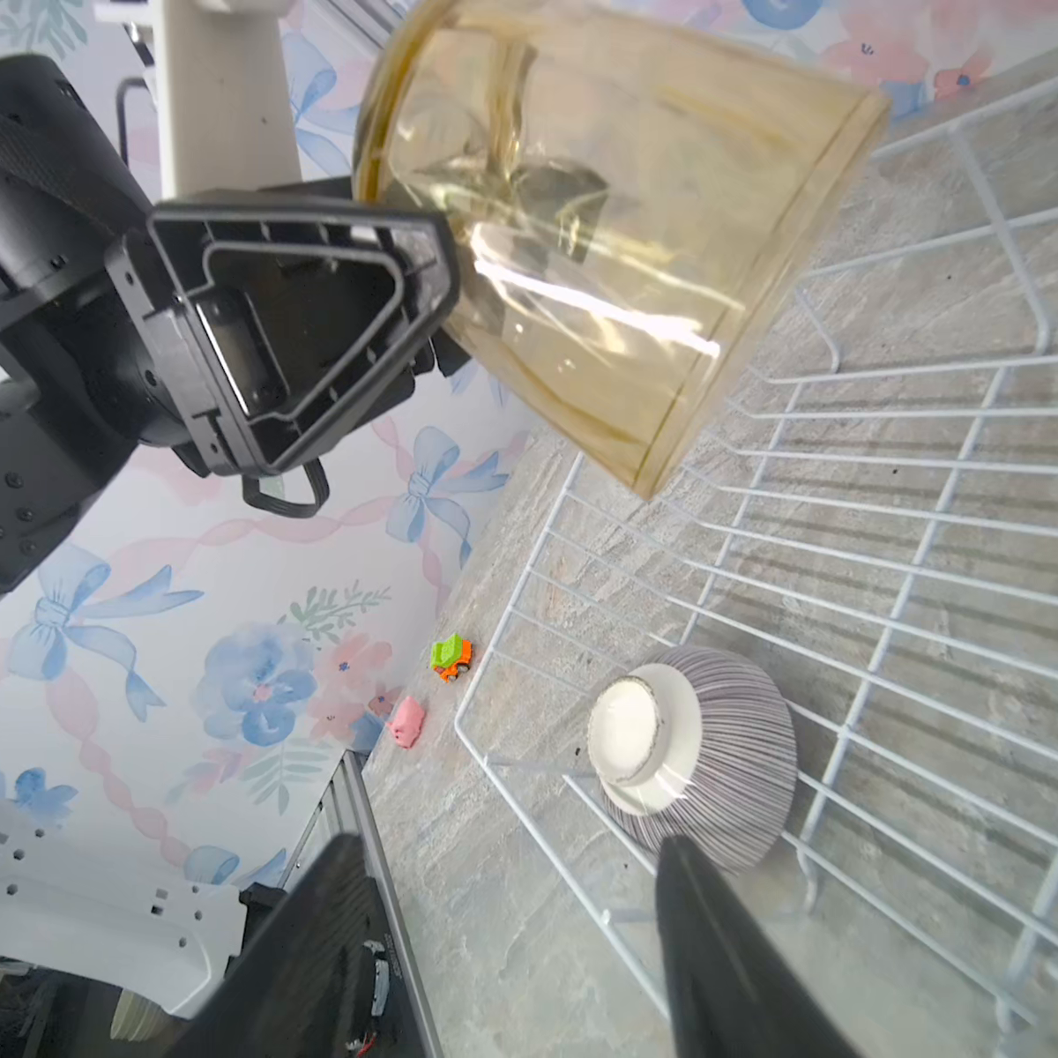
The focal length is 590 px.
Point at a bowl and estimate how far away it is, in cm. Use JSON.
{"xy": [706, 759], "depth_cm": 26.6}
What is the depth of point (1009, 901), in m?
0.22
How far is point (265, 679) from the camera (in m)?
0.72
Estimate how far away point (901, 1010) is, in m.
0.23
